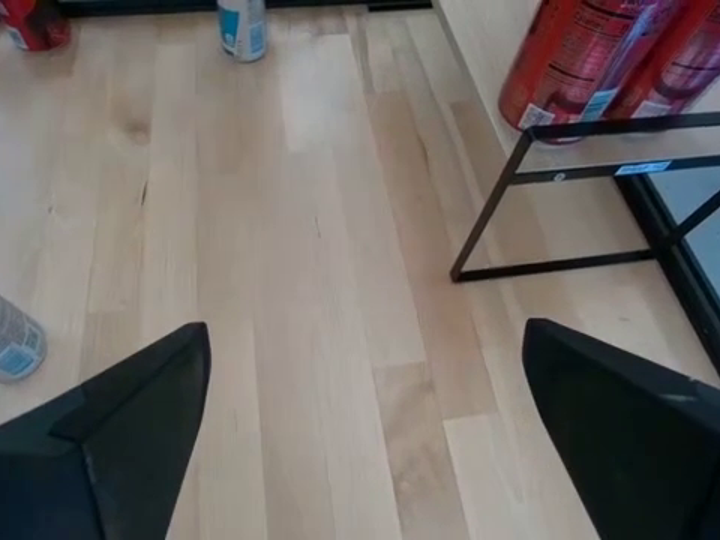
Prompt: Point (x=588, y=393) is how far from the camera?
Response: It's about 8.8 centimeters away.

Prompt: Not the pixel distance, the real one: how far is point (x=122, y=293) from point (x=588, y=393)?
Response: They're about 40.4 centimeters apart.

Prompt: Need the closer of point (x=659, y=191) and point (x=411, y=369) to the camera.
Response: Point (x=411, y=369) is nearer.

Prompt: What is the true 3D distance from point (x=507, y=144) to point (x=198, y=221)?
Response: About 28.0 centimeters.

Prompt: Camera distance of point (x=507, y=144)?
Response: Point (x=507, y=144) sits about 33.5 centimeters away.

Prompt: Tell me the distance from the viewpoint to point (x=546, y=228).
Response: About 49.1 centimeters.

Prompt: Does point (x=198, y=221) lie beyond 90 centimeters of the camera? Return a boolean.
Response: False

